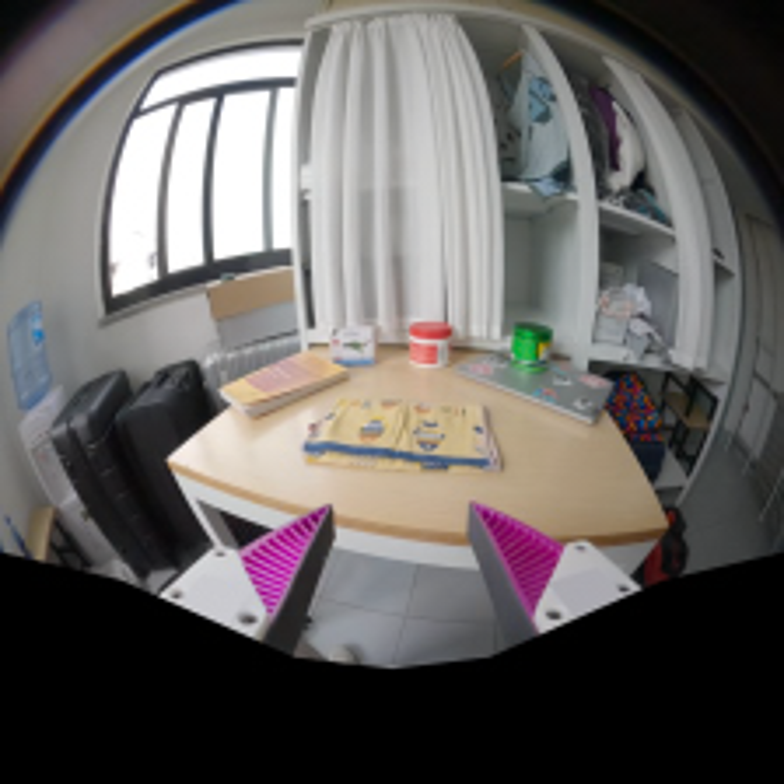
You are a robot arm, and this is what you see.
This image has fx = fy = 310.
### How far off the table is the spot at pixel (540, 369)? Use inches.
0.8 in

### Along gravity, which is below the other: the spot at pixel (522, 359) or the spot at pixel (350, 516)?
the spot at pixel (350, 516)

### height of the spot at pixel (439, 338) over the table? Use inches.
2.7 in

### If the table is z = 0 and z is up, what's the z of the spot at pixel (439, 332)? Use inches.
3.2 in

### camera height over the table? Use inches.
9.9 in

